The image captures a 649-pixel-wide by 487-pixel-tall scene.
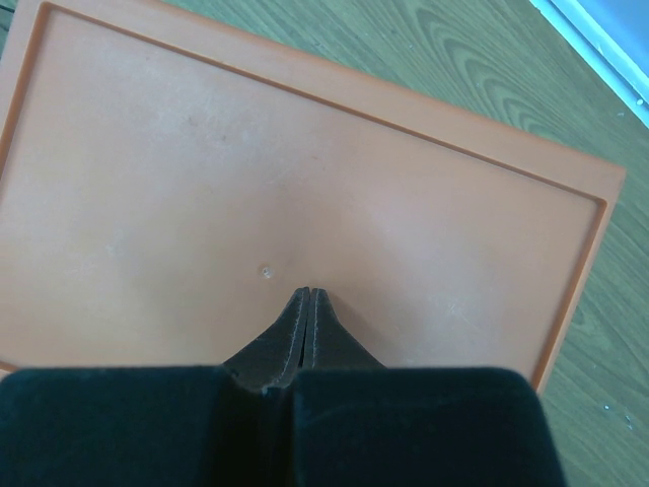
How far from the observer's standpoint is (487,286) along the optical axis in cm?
14.1

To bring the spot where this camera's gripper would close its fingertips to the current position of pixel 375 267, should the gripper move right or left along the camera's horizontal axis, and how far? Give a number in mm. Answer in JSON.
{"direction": "right", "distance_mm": 23}

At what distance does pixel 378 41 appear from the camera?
0.916ft

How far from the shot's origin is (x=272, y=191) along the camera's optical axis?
0.447 ft

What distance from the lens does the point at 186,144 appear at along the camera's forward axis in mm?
134

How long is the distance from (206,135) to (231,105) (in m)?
0.013

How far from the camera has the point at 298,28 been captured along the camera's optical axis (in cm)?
27.7

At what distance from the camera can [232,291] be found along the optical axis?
14.0 centimetres

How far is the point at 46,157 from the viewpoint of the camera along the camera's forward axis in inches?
5.26

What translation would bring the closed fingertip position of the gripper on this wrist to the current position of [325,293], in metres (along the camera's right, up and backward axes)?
(0.005, 0.003, 0.009)

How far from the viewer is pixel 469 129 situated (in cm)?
13.4

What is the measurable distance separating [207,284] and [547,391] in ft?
0.923

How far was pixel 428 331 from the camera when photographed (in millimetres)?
142

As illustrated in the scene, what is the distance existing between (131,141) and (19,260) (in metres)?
0.058

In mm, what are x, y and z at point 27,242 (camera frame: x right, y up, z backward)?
(-104, 1, -137)

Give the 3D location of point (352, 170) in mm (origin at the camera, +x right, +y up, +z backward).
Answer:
(9, 25, -136)

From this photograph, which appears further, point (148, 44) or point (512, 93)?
point (512, 93)

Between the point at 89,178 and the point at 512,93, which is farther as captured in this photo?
the point at 512,93

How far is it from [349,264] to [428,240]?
2.9 centimetres

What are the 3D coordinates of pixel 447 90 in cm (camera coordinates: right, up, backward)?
(8.6, 11.0, -28.2)

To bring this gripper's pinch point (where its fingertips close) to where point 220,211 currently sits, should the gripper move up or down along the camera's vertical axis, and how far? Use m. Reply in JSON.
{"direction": "up", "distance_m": 0.031}

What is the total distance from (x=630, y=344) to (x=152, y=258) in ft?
1.114

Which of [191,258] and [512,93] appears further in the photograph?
[512,93]

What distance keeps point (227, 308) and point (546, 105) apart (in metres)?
0.271

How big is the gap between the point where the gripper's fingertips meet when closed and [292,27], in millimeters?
216
